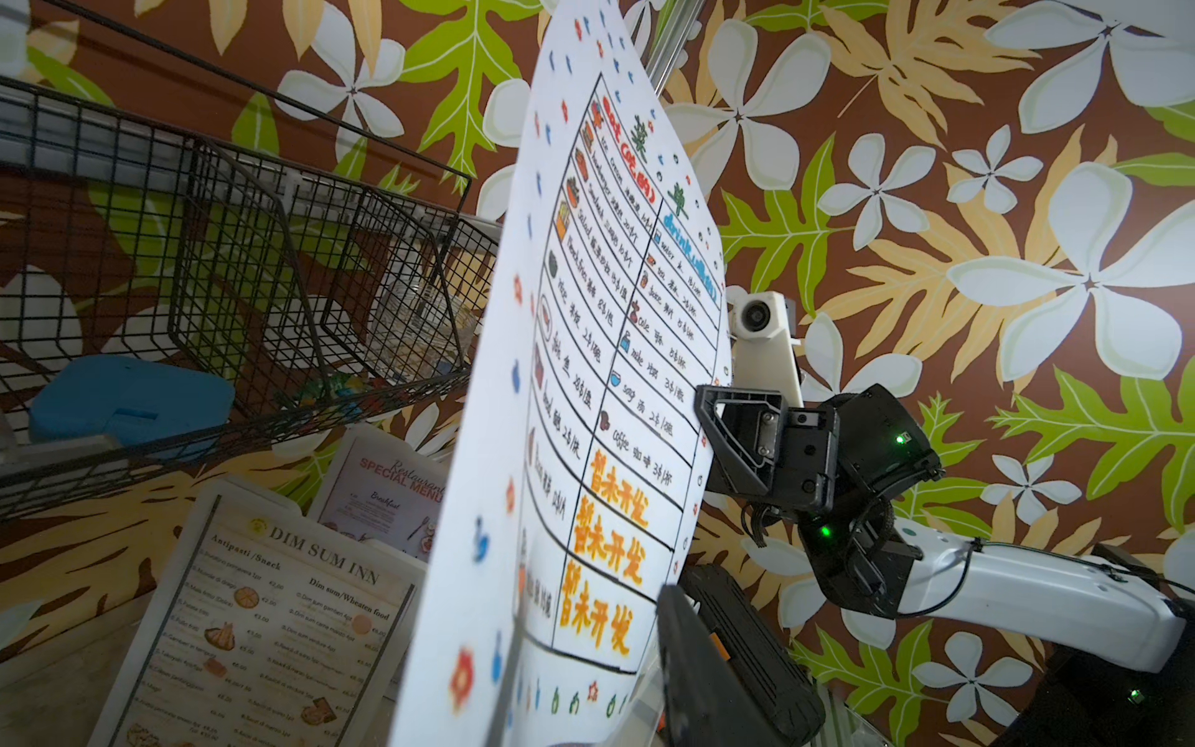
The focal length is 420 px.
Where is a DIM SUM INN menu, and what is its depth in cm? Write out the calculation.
Pixel: (271, 639)
Opposite edges: (148, 608), (375, 707)
Span in pixels = sqrt((375 - 148)^2 + (707 - 608)^2) = 248 px
Physical span ≈ 16.5 cm
Distance from the camera = focal length * physical span / span in pixels = 420 * 16.5 / 248 = 27.9 cm
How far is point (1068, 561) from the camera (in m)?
0.33
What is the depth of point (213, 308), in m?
0.32
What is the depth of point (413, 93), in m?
0.36
